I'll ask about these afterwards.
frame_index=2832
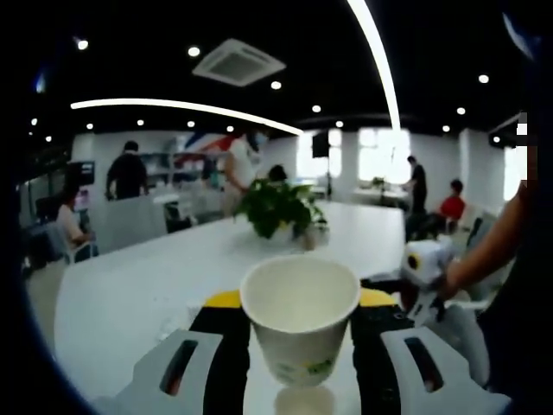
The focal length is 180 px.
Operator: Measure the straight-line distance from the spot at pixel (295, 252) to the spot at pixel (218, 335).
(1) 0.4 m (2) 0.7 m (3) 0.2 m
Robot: 2
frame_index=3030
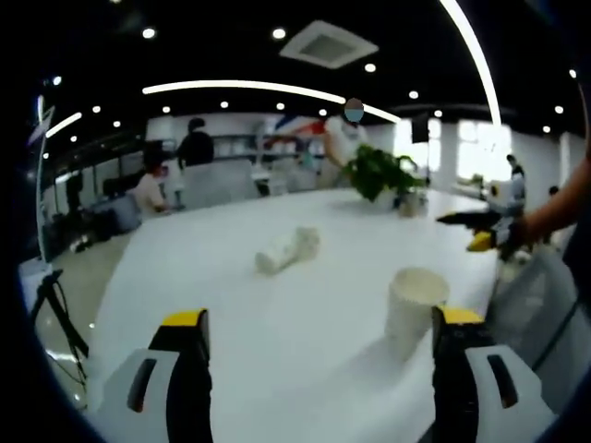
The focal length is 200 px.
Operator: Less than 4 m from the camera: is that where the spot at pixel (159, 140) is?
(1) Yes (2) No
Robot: 1
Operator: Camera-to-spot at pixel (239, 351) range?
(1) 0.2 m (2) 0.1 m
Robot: 1
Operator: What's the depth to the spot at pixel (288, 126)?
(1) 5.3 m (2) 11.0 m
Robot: 1
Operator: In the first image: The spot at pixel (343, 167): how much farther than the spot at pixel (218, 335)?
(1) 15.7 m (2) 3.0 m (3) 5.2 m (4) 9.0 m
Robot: 3
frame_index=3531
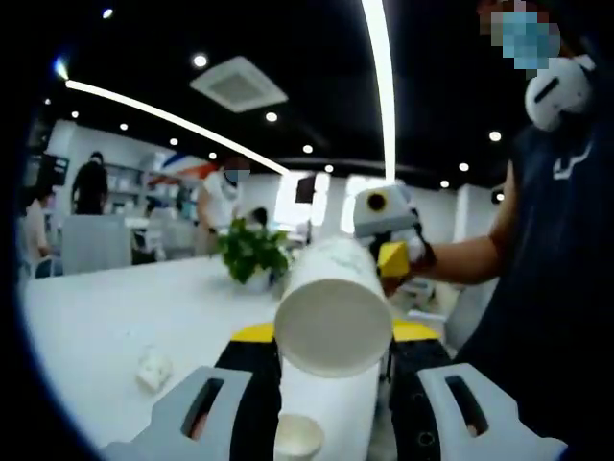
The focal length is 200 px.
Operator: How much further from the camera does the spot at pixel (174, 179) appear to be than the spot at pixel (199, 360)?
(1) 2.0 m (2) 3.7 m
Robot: 2
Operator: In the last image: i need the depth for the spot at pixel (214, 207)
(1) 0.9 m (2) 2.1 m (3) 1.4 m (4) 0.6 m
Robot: 3
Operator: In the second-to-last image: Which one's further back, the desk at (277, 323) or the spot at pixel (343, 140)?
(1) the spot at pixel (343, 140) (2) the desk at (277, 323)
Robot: 1
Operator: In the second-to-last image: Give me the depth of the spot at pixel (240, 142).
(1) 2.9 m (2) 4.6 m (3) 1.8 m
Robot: 2
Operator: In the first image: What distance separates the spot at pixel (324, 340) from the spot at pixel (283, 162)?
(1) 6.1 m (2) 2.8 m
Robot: 1
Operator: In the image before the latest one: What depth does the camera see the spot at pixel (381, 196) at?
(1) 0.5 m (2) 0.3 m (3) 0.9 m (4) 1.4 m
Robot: 3
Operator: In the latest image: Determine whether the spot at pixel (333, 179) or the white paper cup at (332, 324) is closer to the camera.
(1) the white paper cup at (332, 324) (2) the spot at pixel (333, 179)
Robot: 1
